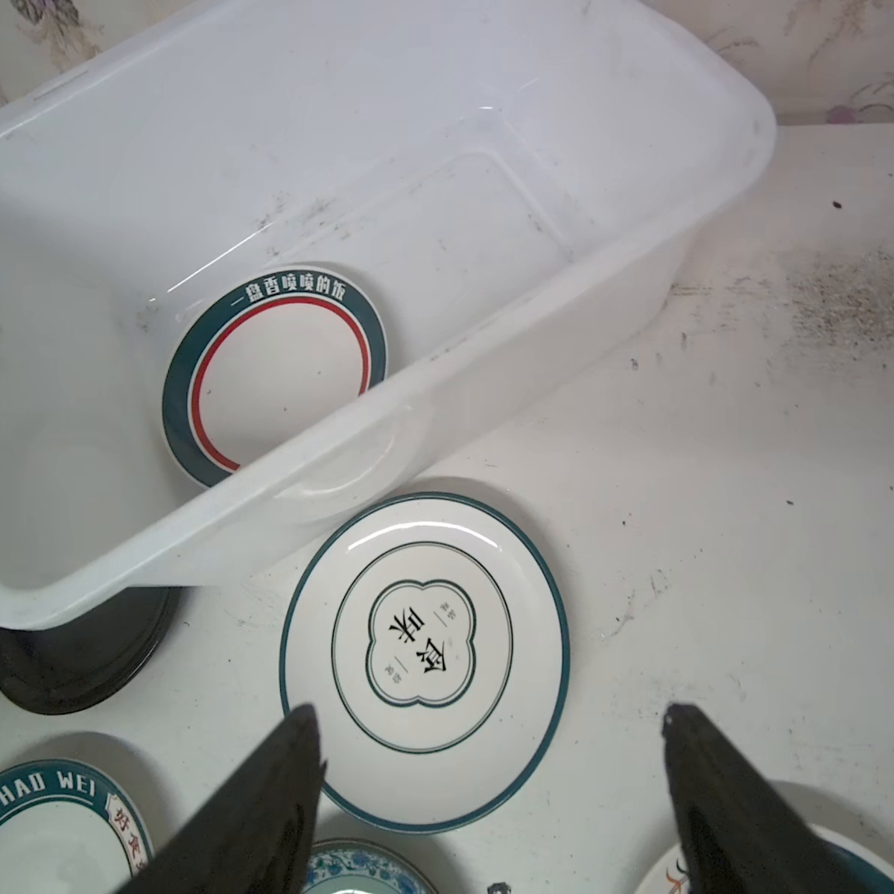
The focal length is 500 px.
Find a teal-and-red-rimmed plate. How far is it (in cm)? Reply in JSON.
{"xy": [282, 352], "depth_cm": 39.3}
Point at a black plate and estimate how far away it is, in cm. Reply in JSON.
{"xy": [64, 668], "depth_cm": 33.8}
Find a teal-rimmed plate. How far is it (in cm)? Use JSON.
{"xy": [44, 830], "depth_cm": 31.7}
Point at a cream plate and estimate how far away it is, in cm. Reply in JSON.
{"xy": [427, 628], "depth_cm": 32.5}
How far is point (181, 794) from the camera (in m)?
0.313
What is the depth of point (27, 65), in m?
0.493
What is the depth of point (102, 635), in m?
0.345
